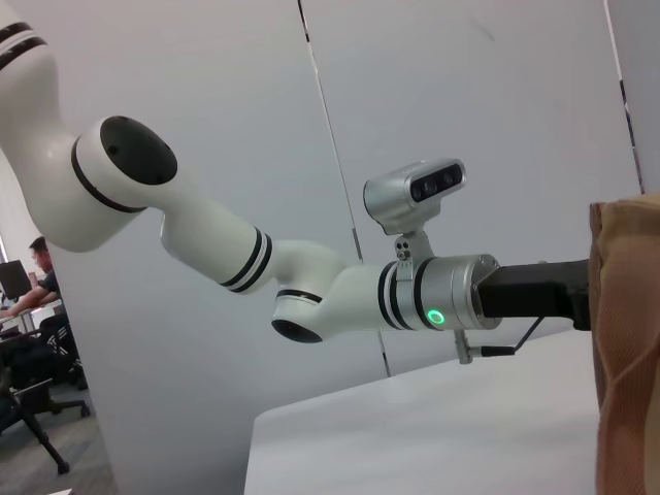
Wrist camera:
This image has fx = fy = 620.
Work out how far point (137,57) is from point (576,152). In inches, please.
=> The 3D distance between point (137,57) and point (576,152) comes to 24.1 in.
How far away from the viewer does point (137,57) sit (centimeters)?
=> From the viewpoint of this photo, point (137,57) is 82.9 cm away.
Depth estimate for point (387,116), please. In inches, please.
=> The distance from the camera to point (387,116) is 33.8 in.
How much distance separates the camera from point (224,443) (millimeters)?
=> Looking through the camera, point (224,443) is about 876 mm away.
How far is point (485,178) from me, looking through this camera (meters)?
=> Point (485,178) is at a depth of 0.877 m.
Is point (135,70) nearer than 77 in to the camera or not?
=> yes
